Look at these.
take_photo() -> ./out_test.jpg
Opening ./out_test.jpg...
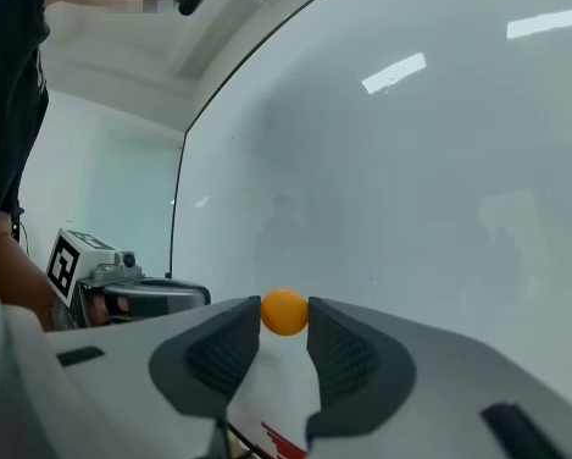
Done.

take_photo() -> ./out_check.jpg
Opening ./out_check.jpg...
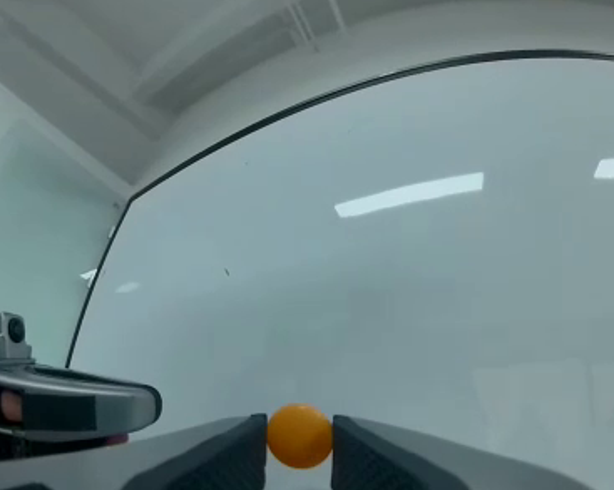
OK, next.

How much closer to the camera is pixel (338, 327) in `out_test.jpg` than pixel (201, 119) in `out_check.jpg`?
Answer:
1513 millimetres
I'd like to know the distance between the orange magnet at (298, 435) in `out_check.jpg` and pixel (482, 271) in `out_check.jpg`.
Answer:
145 millimetres
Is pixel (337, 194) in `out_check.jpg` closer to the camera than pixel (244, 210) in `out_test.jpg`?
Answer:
yes
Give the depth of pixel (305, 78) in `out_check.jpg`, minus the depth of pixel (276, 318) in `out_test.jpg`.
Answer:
1125 millimetres
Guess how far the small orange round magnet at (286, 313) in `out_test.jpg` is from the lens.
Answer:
109 millimetres
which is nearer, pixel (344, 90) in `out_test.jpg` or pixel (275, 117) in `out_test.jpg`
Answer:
pixel (344, 90) in `out_test.jpg`
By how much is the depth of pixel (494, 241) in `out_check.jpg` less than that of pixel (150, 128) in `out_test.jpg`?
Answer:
1188 millimetres
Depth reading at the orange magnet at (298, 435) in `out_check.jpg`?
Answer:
85 millimetres
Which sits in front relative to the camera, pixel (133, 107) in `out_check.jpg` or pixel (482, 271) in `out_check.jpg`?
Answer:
pixel (482, 271) in `out_check.jpg`
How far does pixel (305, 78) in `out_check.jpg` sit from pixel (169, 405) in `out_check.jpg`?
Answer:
1465 millimetres
